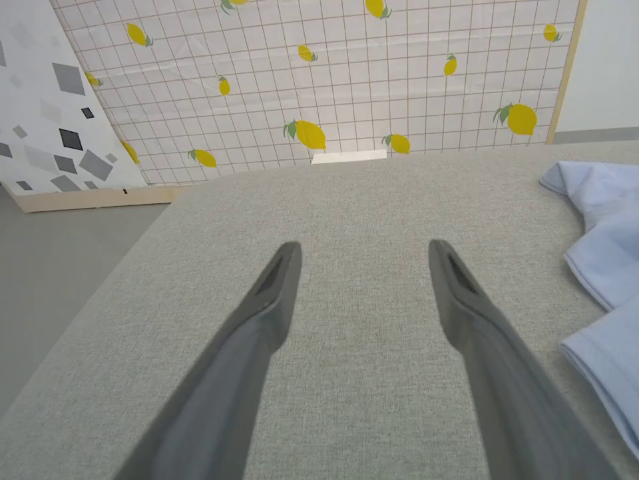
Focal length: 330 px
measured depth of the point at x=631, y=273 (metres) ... 0.21
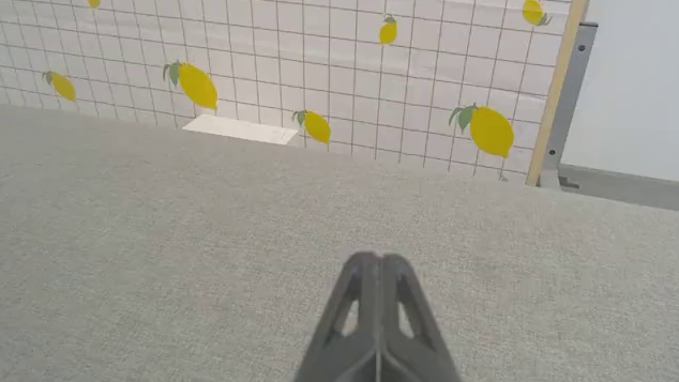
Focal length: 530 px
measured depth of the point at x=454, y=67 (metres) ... 0.92
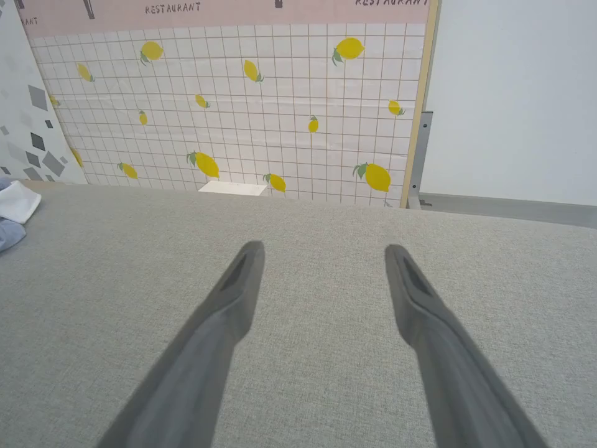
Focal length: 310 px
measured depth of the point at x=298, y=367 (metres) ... 0.25
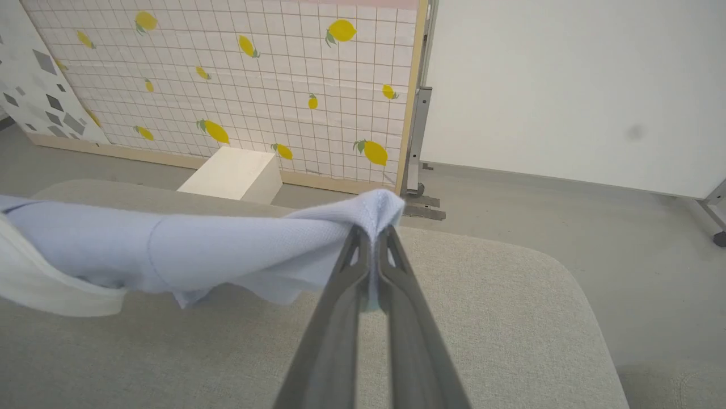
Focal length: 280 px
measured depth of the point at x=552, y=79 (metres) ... 0.84
